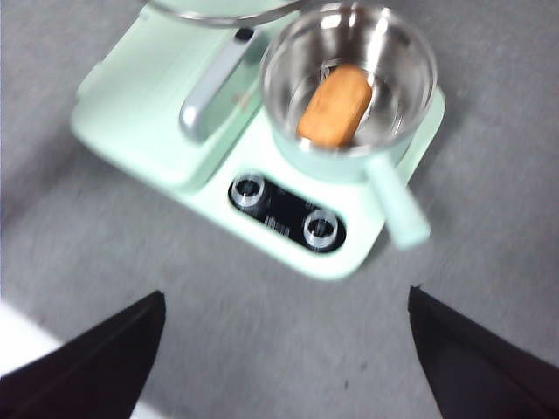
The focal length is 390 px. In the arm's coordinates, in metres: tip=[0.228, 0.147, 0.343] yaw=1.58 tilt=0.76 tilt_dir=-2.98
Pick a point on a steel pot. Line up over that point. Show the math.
Steel pot: pixel (384, 87)
Where the gripper would land: (326, 346)
Gap right in the image ≈ 0.067 m
Gap up in the image ≈ 0.232 m
Image right, in the arm's axes = (cos(yaw), sin(yaw)) = (cos(1.58), sin(1.58)) = (-0.009, 1.000)
Image up, in the arm's axes = (-sin(yaw), cos(yaw)) = (-1.000, -0.009)
Move = gap right * image right + gap up * image up = 0.067 * (-0.009, 1.000) + 0.232 * (-1.000, -0.009) = (-0.233, 0.065) m
Goal = tip + move = (0.228, 0.147) + (-0.233, 0.065) = (-0.005, 0.212) m
Distance to move = sqrt((-0.233)^2 + 0.065^2) = 0.242 m
Lined up before moving (within 0.02 m)? 0.242 >= 0.02, so no
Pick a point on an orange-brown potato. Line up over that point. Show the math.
Orange-brown potato: pixel (334, 105)
Where the gripper would land: (326, 346)
Gap right in the image ≈ 0.018 m
Gap up in the image ≈ 0.194 m
Image right, in the arm's axes = (cos(yaw), sin(yaw)) = (cos(1.58), sin(1.58)) = (-0.009, 1.000)
Image up, in the arm's axes = (-sin(yaw), cos(yaw)) = (-1.000, -0.009)
Move = gap right * image right + gap up * image up = 0.018 * (-0.009, 1.000) + 0.194 * (-1.000, -0.009) = (-0.194, 0.016) m
Goal = tip + move = (0.228, 0.147) + (-0.194, 0.016) = (0.034, 0.163) m
Distance to move = sqrt((-0.194)^2 + 0.016^2) = 0.195 m
Lined up before moving (within 0.02 m)? 0.195 >= 0.02, so no
